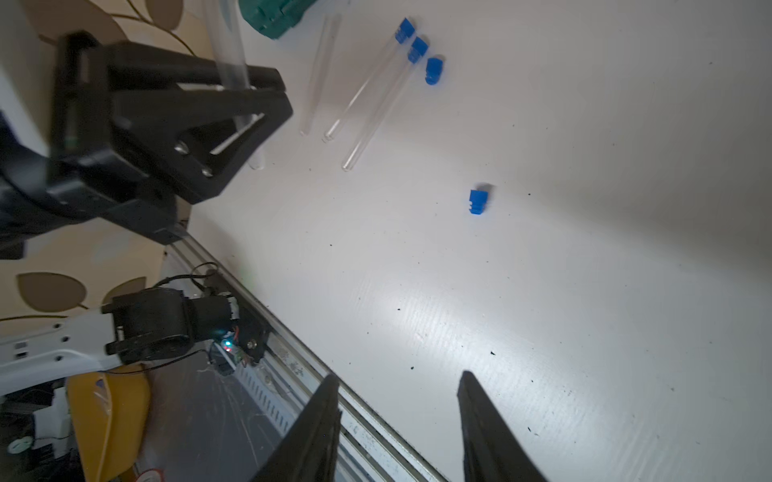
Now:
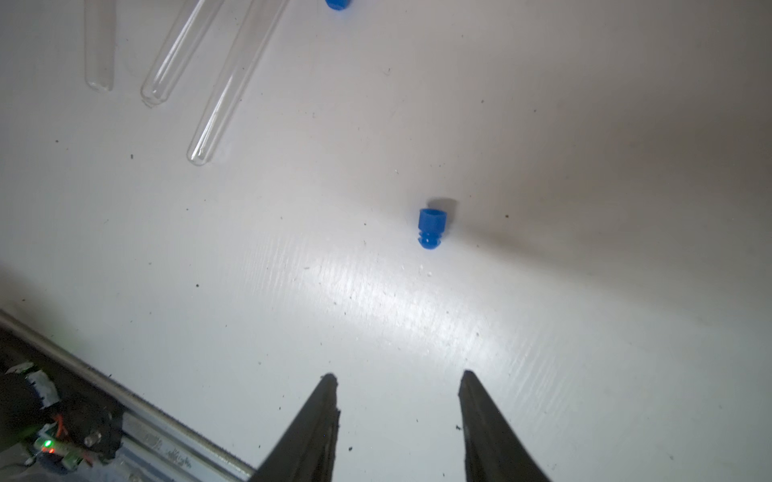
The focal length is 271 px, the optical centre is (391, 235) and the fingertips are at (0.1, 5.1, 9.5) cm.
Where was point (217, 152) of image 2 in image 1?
[356, 164]
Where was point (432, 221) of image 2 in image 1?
[476, 194]
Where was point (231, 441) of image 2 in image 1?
[331, 358]
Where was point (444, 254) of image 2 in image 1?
[485, 217]
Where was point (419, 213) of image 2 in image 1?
[470, 192]
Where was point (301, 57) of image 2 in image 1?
[412, 110]
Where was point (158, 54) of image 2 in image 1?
[335, 115]
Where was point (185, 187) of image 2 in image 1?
[336, 185]
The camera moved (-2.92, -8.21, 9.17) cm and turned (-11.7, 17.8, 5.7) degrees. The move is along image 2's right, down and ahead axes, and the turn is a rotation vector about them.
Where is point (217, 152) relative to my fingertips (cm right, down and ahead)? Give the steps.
Match in image 1: (356, 164)
Lens distortion: small, but non-square pixels can throw off triangulation
Depth: about 19.6 cm
Right of the camera: about -12.7 cm
Down from the camera: about -5.7 cm
Offset = (right, down, depth) - fingertips = (-12.7, -5.7, 19.6) - (0.1, 5.1, 9.5) = (-12.8, -10.8, 10.1) cm
Would the fingertips close on that exact spot? no
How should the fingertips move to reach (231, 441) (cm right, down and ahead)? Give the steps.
Match in image 1: (331, 358)
Lens distortion: small
Corrected for the turn = (331, 358) rotated by (11.7, -17.8, -5.7) degrees = (252, 316)
Parallax in y = 316 - 441 = -125 px
Pixels from centre = 316 - 235 = 81 px
Depth = (focal length * move down - pixels from centre * move ahead) / parallax = (271 * (-8.21) - 81 * 9.17) / (-125) = (-2224.91 - 742.77) / (-125) = -2967.68 / (-125) = 23.7 cm
Right of the camera: about -14.1 cm
Down from the camera: about 16.9 cm
Offset = (right, down, depth) - fingertips = (-14.1, 16.9, 23.7) - (0.1, 5.1, 9.5) = (-14.2, 11.8, 14.2) cm
Would the fingertips close on that exact spot? no
